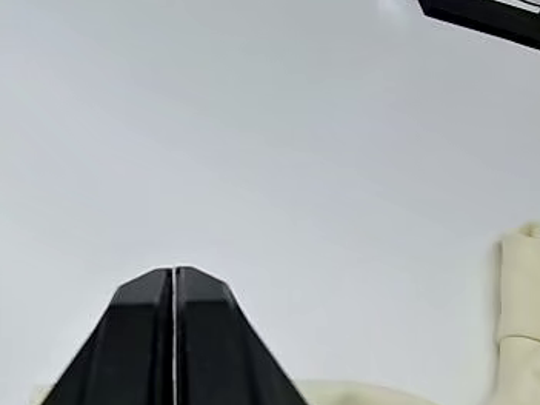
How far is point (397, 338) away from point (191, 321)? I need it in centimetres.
17.3 centimetres.

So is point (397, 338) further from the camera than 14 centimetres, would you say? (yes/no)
Yes.

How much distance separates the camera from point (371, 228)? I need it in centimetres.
28.7 centimetres.

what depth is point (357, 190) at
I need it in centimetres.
31.6 centimetres.

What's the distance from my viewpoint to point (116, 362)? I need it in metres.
0.062 metres.

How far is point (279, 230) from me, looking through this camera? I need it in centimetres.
26.2 centimetres.

